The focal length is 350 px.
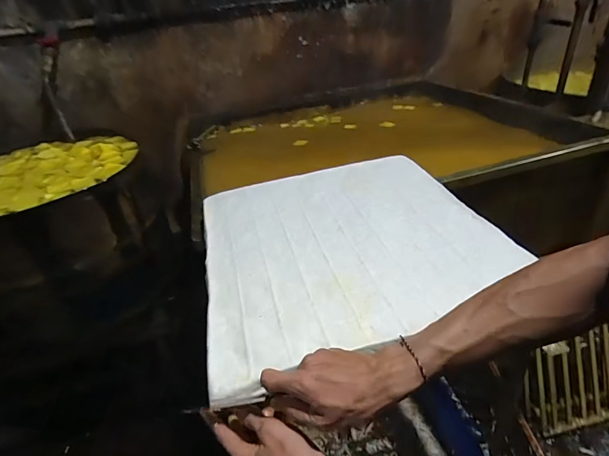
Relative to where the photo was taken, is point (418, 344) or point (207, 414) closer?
point (418, 344)

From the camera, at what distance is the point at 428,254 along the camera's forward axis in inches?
22.72

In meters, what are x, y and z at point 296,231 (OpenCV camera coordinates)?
(-0.015, 0.007, 0.659)

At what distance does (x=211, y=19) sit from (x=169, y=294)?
3.743 feet

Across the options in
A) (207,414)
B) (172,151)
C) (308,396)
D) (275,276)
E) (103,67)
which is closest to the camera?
(308,396)

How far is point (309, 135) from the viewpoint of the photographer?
152.7 cm

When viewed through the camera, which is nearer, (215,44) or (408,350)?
(408,350)

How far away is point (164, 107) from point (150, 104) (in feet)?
0.190

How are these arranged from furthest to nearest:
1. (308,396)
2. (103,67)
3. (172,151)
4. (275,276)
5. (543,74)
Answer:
(543,74), (172,151), (103,67), (275,276), (308,396)

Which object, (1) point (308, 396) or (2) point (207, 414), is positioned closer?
(1) point (308, 396)

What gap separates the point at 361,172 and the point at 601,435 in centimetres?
125.8

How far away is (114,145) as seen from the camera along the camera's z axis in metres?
1.061

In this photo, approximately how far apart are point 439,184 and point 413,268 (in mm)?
266

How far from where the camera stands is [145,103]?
1.476 metres

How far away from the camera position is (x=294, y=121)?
170.3 centimetres

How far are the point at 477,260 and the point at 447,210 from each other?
0.146 metres

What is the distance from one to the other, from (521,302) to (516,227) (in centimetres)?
125.4

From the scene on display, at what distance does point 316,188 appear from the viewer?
0.796 metres

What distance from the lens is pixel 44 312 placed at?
0.917 metres

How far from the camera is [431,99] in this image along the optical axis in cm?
173.9

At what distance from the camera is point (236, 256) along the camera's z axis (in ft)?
2.002

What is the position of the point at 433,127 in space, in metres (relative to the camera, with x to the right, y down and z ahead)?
(0.514, -0.399, 1.385)

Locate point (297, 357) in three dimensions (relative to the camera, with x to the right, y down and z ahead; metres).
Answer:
(-0.009, 0.161, 0.434)
